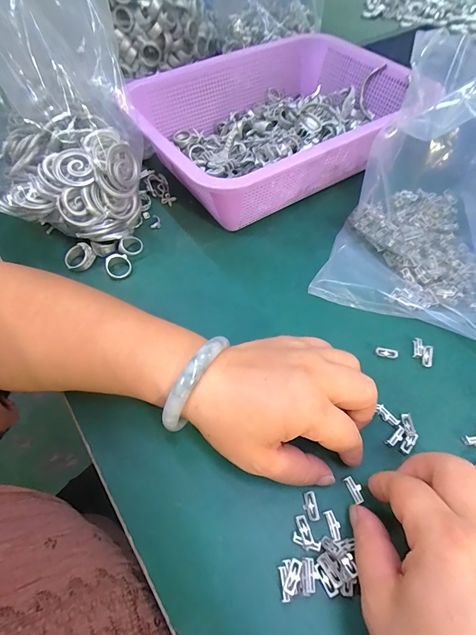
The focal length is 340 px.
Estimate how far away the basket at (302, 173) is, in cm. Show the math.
Opposite edges: (151, 147), (408, 69)
Real span ≈ 30.5 cm
Span in the image = √((408 − 151)² + (147 − 69)²) = 269 px
Distance from the camera = focal length × real span / span in the image = 340 × 30.5 / 269 = 38.6 cm
